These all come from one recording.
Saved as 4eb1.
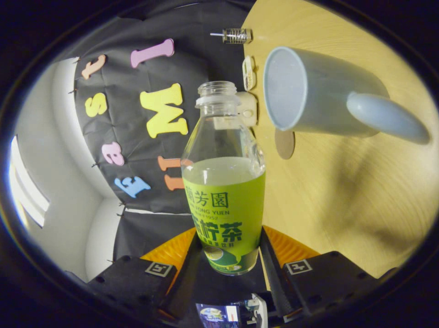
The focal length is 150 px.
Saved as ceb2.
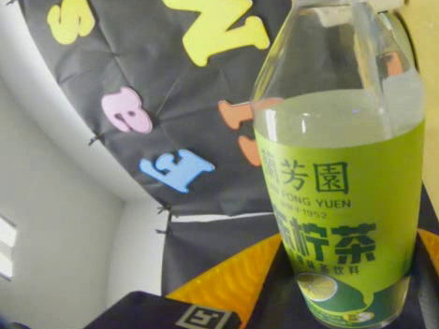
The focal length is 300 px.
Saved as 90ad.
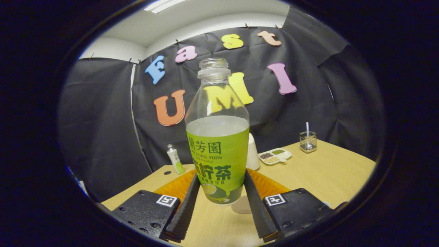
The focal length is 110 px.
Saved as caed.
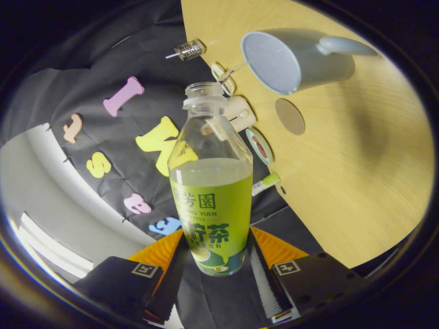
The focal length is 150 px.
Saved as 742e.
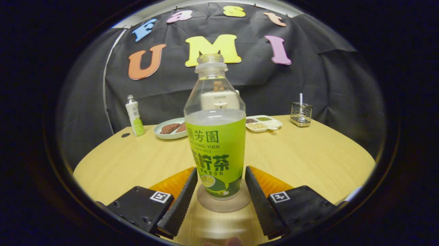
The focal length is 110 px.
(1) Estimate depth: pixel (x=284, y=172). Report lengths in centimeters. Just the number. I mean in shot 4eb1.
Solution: 33
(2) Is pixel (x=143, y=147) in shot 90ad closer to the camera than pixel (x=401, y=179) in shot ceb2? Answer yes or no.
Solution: No
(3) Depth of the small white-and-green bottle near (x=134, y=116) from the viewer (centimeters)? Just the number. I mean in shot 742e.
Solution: 35
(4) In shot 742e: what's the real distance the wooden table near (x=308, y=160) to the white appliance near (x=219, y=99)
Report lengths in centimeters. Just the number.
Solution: 26
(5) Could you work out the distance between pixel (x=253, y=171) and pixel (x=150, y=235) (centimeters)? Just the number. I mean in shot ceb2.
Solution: 128
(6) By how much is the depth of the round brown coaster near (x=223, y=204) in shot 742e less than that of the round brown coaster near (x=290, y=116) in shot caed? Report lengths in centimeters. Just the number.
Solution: 20
